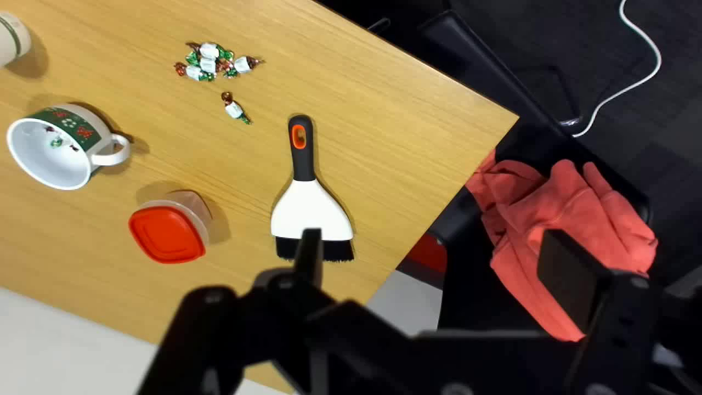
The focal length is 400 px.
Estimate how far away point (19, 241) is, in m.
0.849
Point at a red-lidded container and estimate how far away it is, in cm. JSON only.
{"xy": [166, 235], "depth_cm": 68.2}
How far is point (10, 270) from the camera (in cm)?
91.0
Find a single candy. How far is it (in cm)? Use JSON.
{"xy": [233, 109], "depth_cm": 60.5}
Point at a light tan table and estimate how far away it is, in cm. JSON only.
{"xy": [395, 142], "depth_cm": 61.8}
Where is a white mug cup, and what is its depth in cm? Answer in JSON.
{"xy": [77, 127], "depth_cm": 59.2}
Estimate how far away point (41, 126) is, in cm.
63.2
